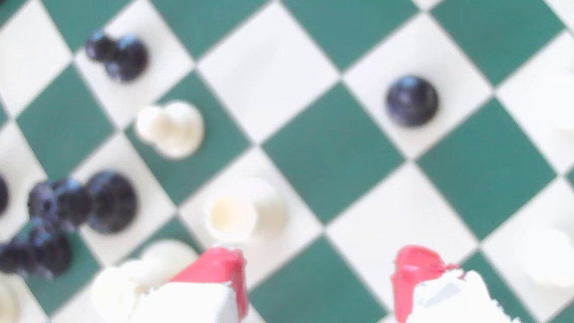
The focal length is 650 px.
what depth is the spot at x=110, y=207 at 21.8 centimetres or so.
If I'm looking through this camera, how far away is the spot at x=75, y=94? Maybe 23.6 centimetres.
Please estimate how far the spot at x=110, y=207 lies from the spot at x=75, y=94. Around 5.0 centimetres.
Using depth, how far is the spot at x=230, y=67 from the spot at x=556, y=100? About 11.3 centimetres apart.
